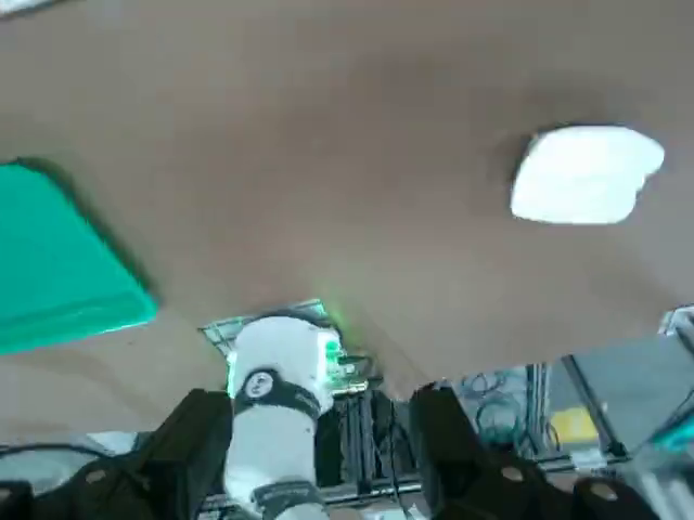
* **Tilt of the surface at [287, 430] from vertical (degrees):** 1 degree
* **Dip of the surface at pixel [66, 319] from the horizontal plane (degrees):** 37 degrees
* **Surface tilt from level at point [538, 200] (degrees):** 3 degrees
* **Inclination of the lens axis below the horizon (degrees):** 48 degrees
